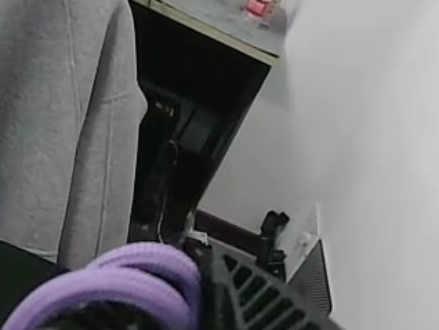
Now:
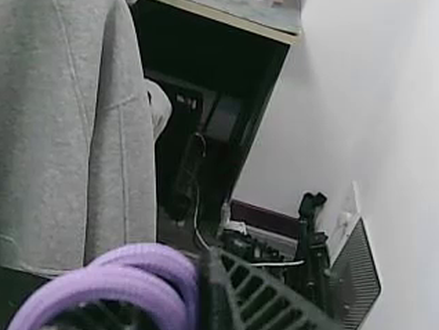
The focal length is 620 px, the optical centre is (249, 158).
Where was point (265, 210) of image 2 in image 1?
[228, 224]
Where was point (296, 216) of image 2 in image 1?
[257, 232]
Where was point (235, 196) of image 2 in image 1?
[201, 207]
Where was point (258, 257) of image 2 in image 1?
hidden
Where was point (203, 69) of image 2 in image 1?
[184, 79]
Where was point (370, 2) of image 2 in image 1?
[352, 34]
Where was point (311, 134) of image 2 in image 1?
[281, 154]
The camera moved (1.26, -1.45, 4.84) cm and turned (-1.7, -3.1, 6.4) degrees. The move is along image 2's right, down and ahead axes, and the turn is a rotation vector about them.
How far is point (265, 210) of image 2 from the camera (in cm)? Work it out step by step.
Match in image 1: (228, 224)
Lens distortion: small
With the camera's turn undone = (228, 224) rotated by (1.7, 3.1, -6.4) degrees = (268, 206)
Shift in y = 206 - 210 = -4 px, too small to triangulate
Estimated depth ≈ 215.4 cm
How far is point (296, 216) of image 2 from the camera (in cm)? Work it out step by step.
Match in image 1: (257, 232)
Lens distortion: small
With the camera's turn undone = (257, 232) rotated by (1.7, 3.1, -6.4) degrees = (298, 210)
Shift in y = 210 - 216 = -6 px, too small to triangulate
Estimated depth ≈ 215.3 cm
